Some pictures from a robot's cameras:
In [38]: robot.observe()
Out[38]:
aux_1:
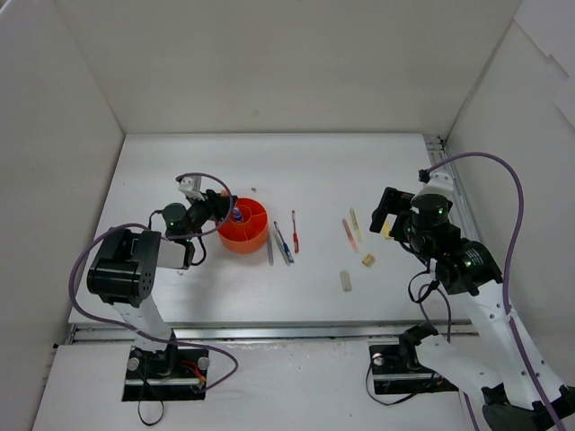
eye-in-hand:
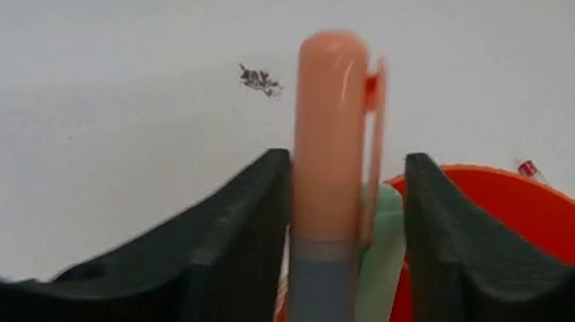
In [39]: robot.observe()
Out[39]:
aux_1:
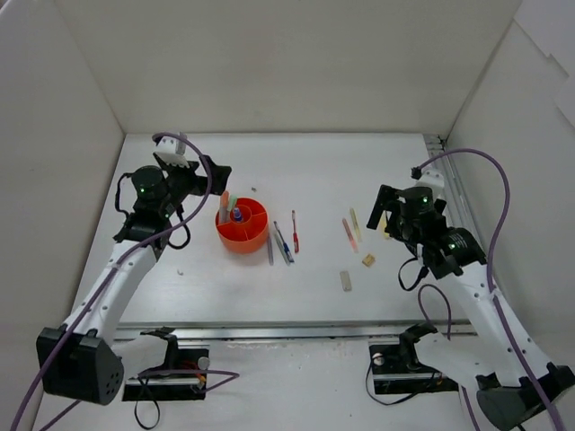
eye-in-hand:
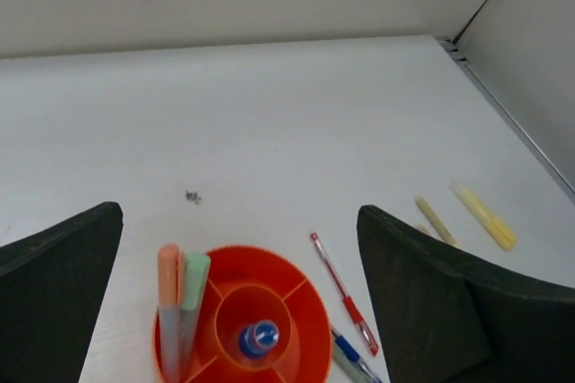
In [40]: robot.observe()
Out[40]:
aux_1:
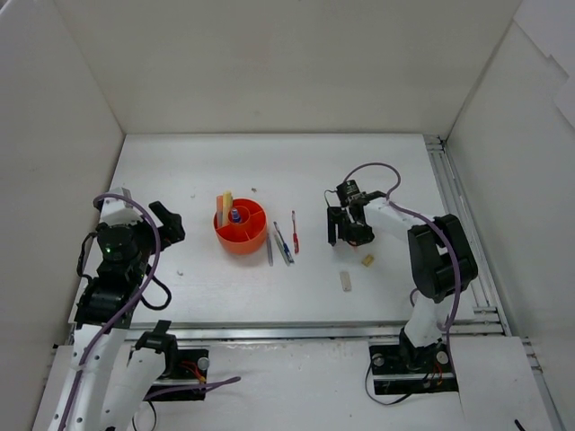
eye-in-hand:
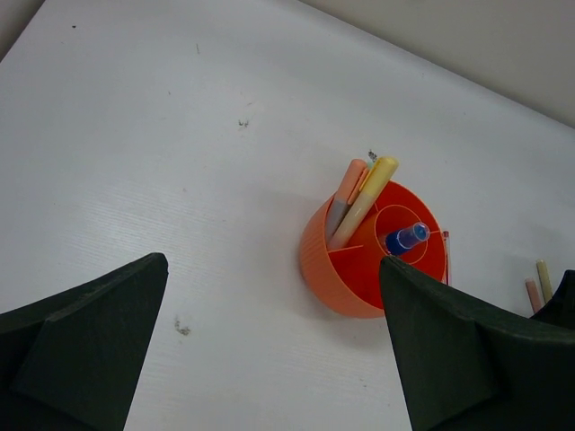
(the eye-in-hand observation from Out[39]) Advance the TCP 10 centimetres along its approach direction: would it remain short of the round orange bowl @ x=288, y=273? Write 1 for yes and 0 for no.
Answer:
0
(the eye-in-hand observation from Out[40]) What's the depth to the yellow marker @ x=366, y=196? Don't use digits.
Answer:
Thirty-four centimetres
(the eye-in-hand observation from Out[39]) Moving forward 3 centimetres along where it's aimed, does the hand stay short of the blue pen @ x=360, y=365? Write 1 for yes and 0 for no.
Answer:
0
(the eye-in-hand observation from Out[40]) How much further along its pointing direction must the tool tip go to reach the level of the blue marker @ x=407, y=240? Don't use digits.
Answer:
Ten centimetres
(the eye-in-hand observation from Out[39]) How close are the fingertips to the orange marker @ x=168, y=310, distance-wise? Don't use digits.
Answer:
Eighteen centimetres
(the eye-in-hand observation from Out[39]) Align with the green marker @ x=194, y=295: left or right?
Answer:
Left
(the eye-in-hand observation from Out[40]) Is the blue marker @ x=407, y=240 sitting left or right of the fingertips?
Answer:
Right
